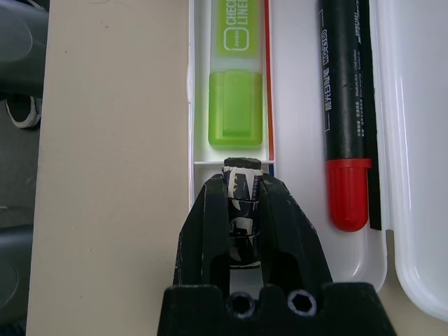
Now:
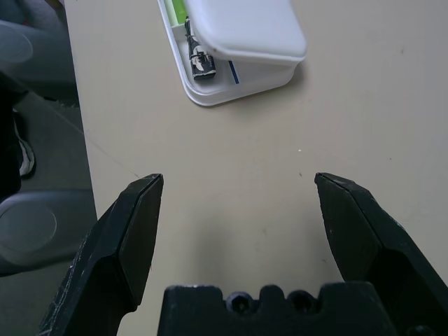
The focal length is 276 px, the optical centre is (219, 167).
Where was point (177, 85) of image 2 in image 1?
hidden
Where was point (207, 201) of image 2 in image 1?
out of view
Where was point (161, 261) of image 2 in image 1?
out of view
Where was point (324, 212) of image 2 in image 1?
on the gripper
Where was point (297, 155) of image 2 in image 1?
out of view
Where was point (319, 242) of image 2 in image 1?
out of view
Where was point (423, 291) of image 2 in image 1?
on the gripper
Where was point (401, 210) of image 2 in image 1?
out of view
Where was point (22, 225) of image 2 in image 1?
out of view
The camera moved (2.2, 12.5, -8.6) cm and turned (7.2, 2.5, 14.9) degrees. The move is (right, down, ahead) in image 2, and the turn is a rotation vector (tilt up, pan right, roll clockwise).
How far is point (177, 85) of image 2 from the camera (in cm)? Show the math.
In image 1: hidden, so can't triangulate
Estimated depth ≈ 20.8 cm
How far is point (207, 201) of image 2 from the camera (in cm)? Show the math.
In image 1: out of view, so can't triangulate
Estimated depth ≈ 18.8 cm
